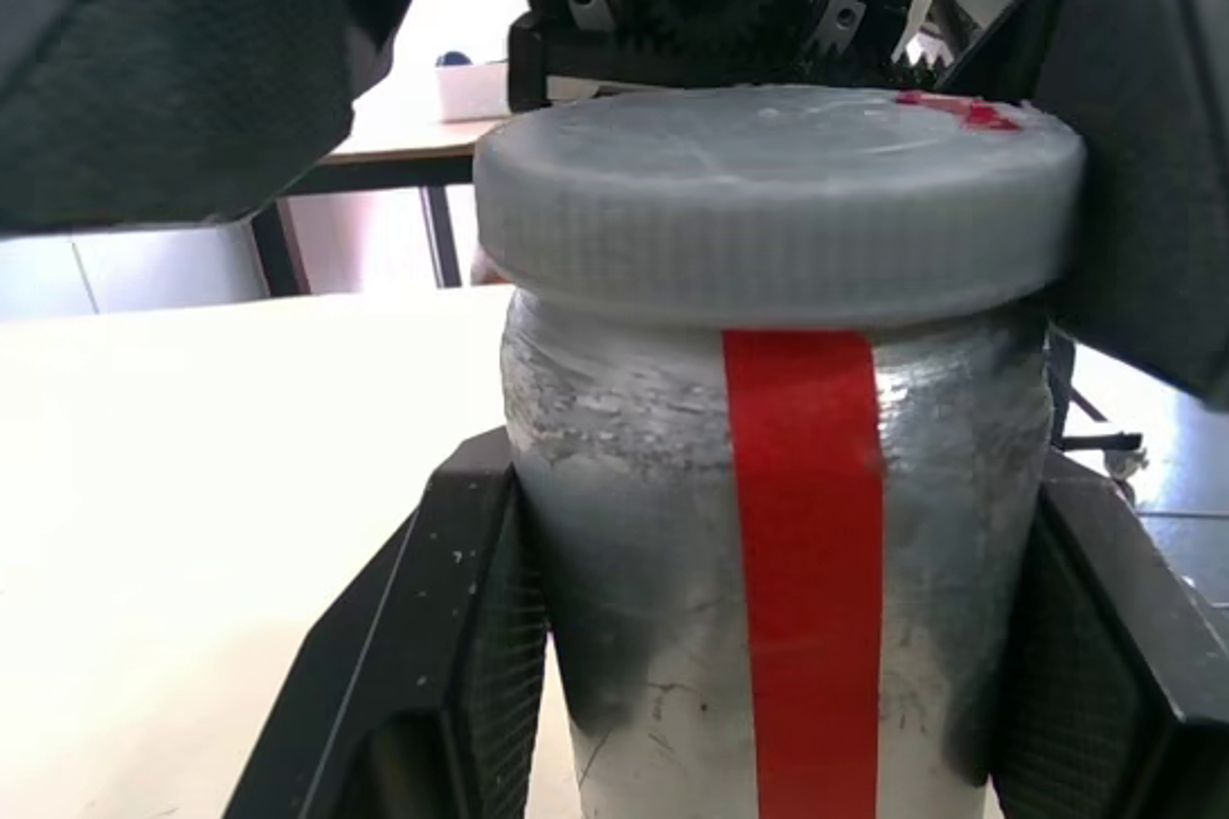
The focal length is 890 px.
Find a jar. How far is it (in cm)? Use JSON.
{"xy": [786, 592], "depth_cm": 6.4}
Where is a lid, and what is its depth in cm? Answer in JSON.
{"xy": [779, 194], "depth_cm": 5.6}
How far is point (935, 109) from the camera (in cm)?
7.3
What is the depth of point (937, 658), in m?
0.07
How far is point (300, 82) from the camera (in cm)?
7.8
